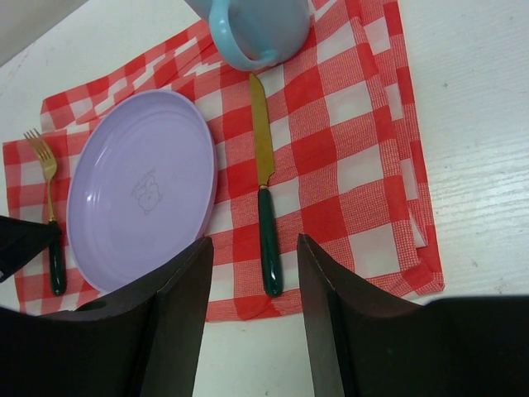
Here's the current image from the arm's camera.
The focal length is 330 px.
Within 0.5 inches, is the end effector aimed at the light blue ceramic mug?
no
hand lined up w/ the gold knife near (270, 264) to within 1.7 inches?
no
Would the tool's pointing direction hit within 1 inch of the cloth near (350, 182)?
no
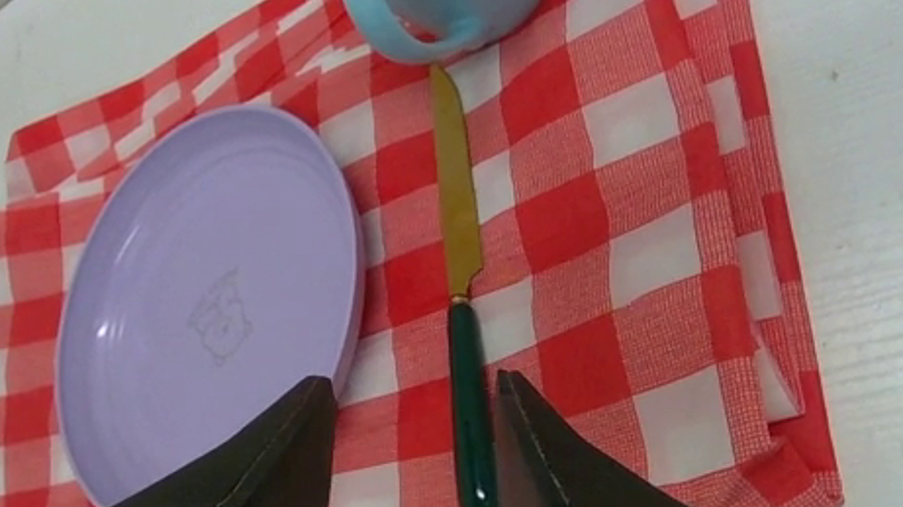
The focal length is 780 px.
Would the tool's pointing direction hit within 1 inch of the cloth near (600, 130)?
no
